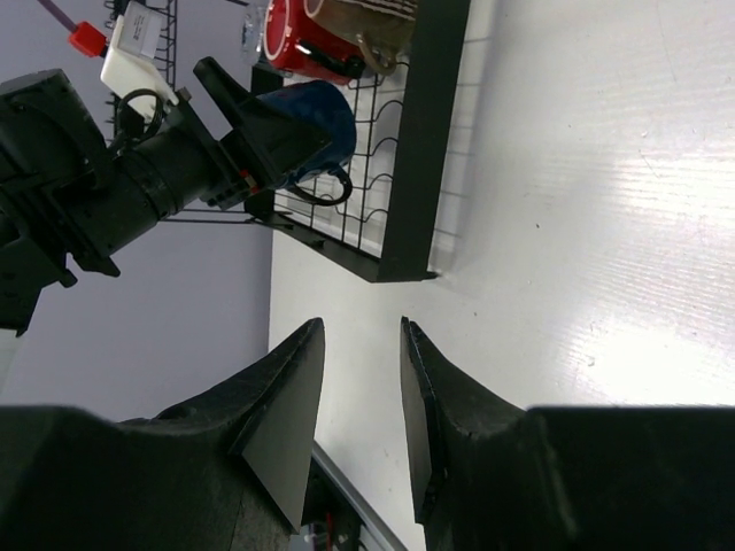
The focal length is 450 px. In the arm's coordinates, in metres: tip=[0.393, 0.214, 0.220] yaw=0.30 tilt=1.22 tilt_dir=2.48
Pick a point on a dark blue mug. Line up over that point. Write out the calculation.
Dark blue mug: pixel (315, 102)
Where the gripper would land: (670, 305)
Offset right in the picture ≈ -0.238 m
Offset up in the picture ≈ 0.171 m
Picture right, in the arm's axes = (cos(yaw), sin(yaw)) = (cos(0.30), sin(0.30)) = (0.955, 0.296)
Picture up, in the arm's axes = (-sin(yaw), cos(yaw)) = (-0.296, 0.955)
Move = offset right · picture right + offset up · picture up = -0.238 · (0.955, 0.296) + 0.171 · (-0.296, 0.955) = (-0.278, 0.093) m
Goal = tip + move = (0.393, 0.214) + (-0.278, 0.093) = (0.115, 0.307) m
Distance to move = √((-0.278)² + 0.093²) = 0.293 m
Lined up before moving (within 0.02 m)? 0.293 ≥ 0.02, so no
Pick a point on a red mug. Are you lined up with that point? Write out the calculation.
Red mug: pixel (296, 45)
Where the gripper would land: (670, 305)
Offset right in the picture ≈ -0.282 m
Offset up in the picture ≈ 0.241 m
Picture right, in the arm's axes = (cos(yaw), sin(yaw)) = (cos(0.30), sin(0.30)) = (0.955, 0.296)
Picture up, in the arm's axes = (-sin(yaw), cos(yaw)) = (-0.296, 0.955)
Move = offset right · picture right + offset up · picture up = -0.282 · (0.955, 0.296) + 0.241 · (-0.296, 0.955) = (-0.341, 0.147) m
Goal = tip + move = (0.393, 0.214) + (-0.341, 0.147) = (0.052, 0.361) m
Distance to move = √((-0.341)² + 0.147²) = 0.371 m
Lined up (within 0.02 m)? 0.371 ≥ 0.02, so no
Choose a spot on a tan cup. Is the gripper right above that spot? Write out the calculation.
Tan cup: pixel (371, 23)
Where the gripper would land: (670, 305)
Offset right in the picture ≈ -0.204 m
Offset up in the picture ≈ 0.237 m
Picture right, in the arm's axes = (cos(yaw), sin(yaw)) = (cos(0.30), sin(0.30)) = (0.955, 0.296)
Picture up, in the arm's axes = (-sin(yaw), cos(yaw)) = (-0.296, 0.955)
Move = offset right · picture right + offset up · picture up = -0.204 · (0.955, 0.296) + 0.237 · (-0.296, 0.955) = (-0.265, 0.166) m
Goal = tip + move = (0.393, 0.214) + (-0.265, 0.166) = (0.128, 0.380) m
Distance to move = √((-0.265)² + 0.166²) = 0.313 m
Lined up (within 0.02 m)? 0.313 ≥ 0.02, so no
